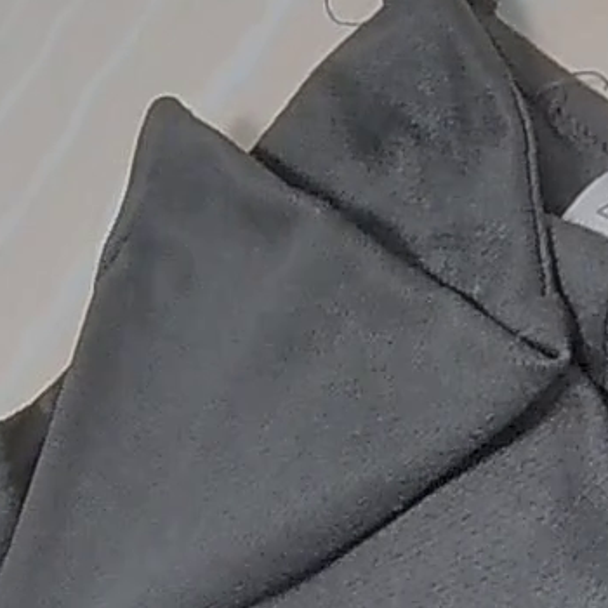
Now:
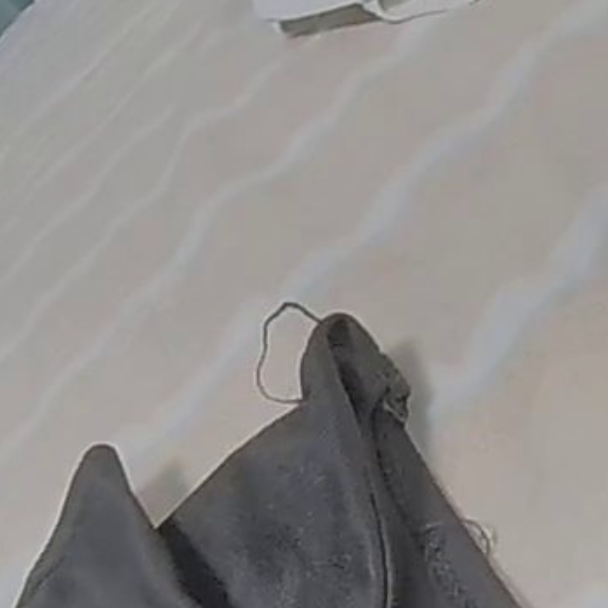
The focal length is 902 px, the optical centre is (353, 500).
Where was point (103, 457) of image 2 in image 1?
[168, 108]
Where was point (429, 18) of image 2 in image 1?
out of view
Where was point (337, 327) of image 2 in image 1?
out of view
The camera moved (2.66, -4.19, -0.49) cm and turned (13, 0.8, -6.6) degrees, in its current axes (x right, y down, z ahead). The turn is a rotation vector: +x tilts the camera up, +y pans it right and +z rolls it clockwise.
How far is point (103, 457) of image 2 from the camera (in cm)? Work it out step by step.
In image 1: (168, 108)
Lens distortion: too large to triangulate
Depth by eye ≈ 23.9 cm
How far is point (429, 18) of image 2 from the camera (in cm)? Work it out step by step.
In image 1: out of view, so can't triangulate
Depth by eye ≈ 30.4 cm
